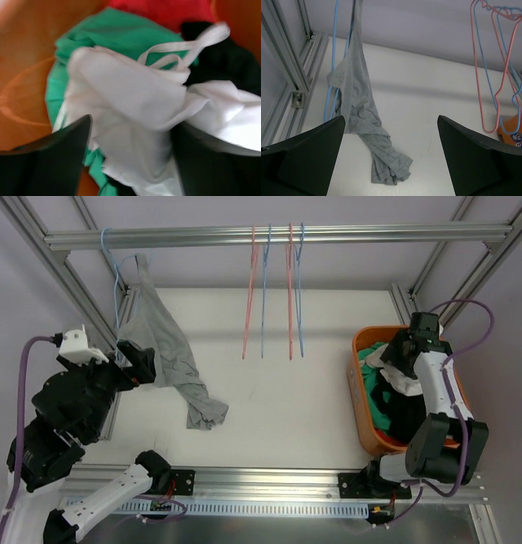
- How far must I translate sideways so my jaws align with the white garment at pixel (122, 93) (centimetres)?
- Left: 0.5 cm.
